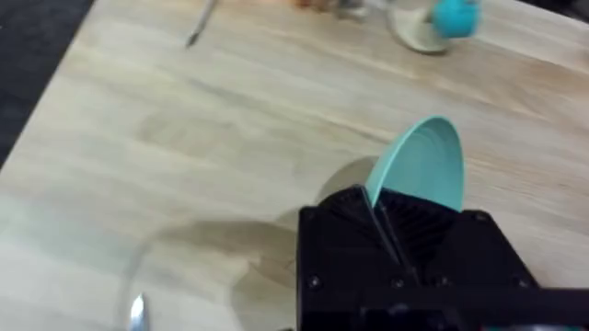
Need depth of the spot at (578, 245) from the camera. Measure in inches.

The spot at (578, 245) sits about 15.8 inches away.

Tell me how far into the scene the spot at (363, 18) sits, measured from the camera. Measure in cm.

I'd estimate 45.8 centimeters.

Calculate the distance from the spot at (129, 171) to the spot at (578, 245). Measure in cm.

Somewhere around 53.2 centimeters.

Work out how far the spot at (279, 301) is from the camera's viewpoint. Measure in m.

0.351 meters.

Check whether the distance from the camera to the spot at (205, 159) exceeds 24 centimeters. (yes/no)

Yes.

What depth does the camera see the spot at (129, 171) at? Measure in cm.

Its depth is about 37.2 centimeters.

